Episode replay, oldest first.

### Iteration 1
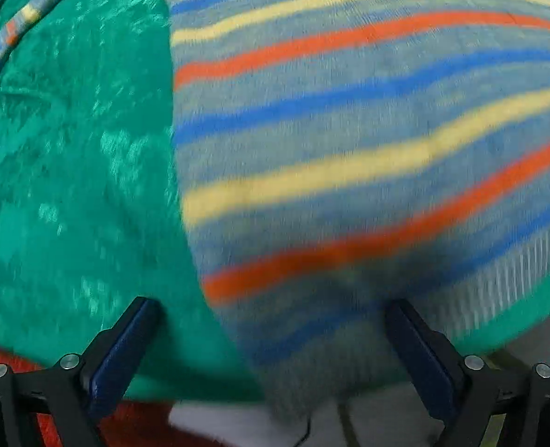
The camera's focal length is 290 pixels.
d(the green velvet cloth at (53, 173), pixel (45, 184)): 1.0 centimetres.

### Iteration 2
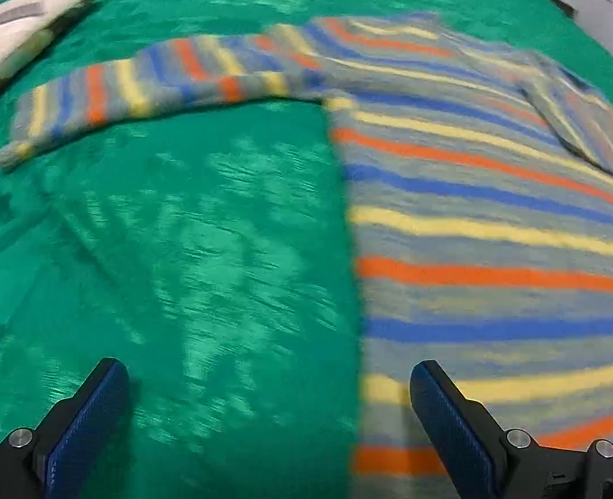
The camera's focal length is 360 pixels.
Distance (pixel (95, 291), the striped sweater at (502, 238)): 19.2 centimetres.
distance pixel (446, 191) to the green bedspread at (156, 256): 14.5 centimetres.
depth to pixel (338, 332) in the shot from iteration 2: 13.0 centimetres.

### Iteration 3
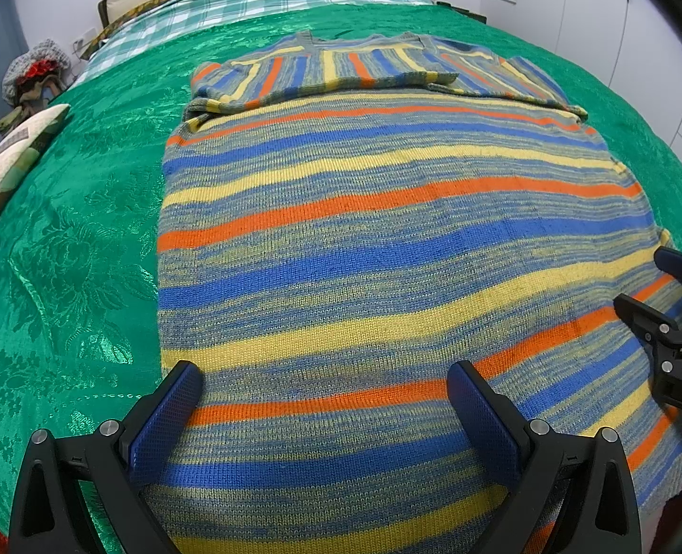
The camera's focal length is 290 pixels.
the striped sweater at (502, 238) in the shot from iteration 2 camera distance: 16.3 centimetres.
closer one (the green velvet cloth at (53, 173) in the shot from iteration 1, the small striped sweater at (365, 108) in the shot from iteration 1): The small striped sweater.

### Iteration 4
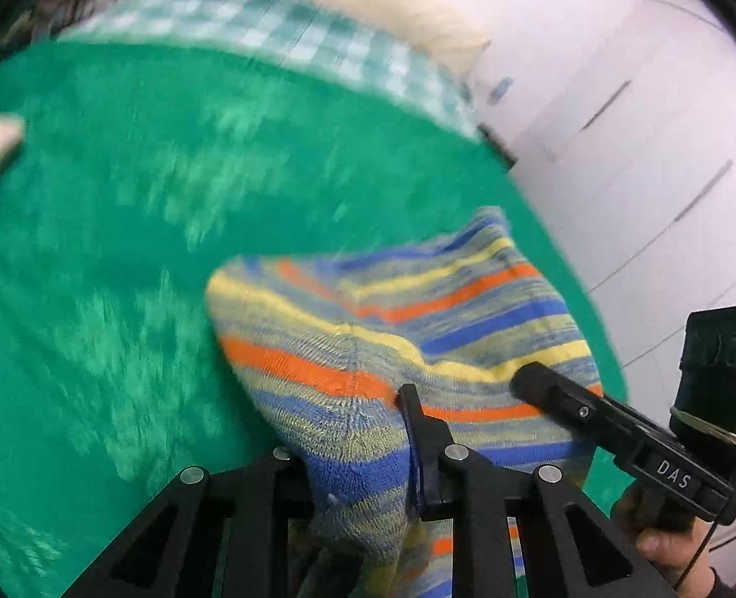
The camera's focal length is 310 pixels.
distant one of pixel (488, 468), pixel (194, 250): Pixel (194, 250).
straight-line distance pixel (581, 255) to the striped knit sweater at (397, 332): 158.7 centimetres.
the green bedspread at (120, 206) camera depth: 19.0 centimetres.
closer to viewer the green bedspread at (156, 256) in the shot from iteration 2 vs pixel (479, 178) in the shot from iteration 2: The green bedspread at (156, 256) in the shot from iteration 2.
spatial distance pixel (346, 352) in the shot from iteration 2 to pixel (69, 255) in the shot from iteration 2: 12.7 centimetres.
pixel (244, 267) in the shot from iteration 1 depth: 10.9 centimetres.
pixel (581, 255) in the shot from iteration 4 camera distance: 130.9 centimetres.
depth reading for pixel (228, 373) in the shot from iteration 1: 10.7 centimetres.
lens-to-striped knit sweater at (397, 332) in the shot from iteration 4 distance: 17.1 centimetres.
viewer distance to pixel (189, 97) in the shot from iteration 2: 19.5 centimetres.
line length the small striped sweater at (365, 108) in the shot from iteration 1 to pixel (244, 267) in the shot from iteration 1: 8.1 centimetres.
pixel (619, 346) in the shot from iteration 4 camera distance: 105.5 centimetres.
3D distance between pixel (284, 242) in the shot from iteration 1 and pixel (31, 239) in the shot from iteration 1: 15.7 centimetres.
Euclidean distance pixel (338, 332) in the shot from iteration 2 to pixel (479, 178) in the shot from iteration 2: 12.5 centimetres.
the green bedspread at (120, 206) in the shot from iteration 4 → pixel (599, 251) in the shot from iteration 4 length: 170.8 centimetres.
